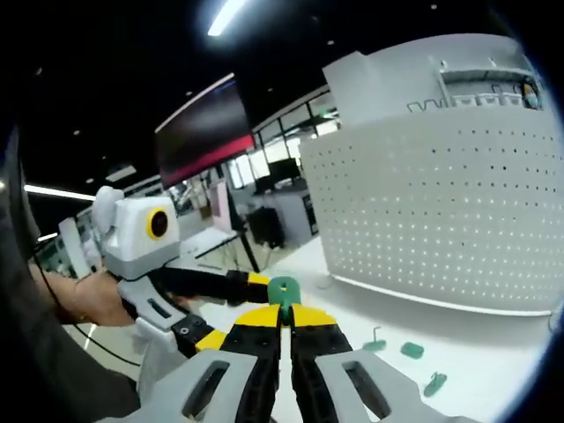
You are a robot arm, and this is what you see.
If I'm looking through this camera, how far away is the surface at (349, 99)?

About 2304 millimetres

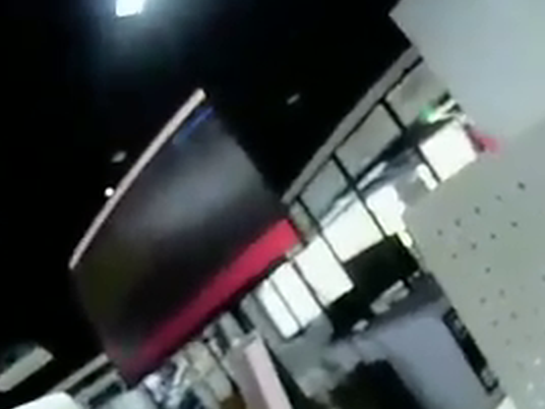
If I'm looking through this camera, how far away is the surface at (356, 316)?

About 2950 millimetres

